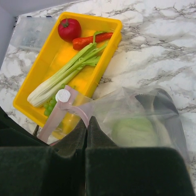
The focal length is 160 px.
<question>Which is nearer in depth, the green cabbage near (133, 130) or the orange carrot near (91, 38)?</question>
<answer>The green cabbage is nearer.</answer>
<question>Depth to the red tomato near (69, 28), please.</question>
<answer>Looks like 52.2 cm.</answer>
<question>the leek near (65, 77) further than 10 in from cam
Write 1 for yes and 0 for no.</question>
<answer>1</answer>
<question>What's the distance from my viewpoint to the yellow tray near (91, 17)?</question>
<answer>Estimated at 49.9 cm.</answer>
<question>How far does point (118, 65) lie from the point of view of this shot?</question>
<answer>About 48.4 cm from the camera.</answer>
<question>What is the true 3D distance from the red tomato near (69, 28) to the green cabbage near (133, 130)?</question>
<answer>That's roughly 38.4 cm.</answer>
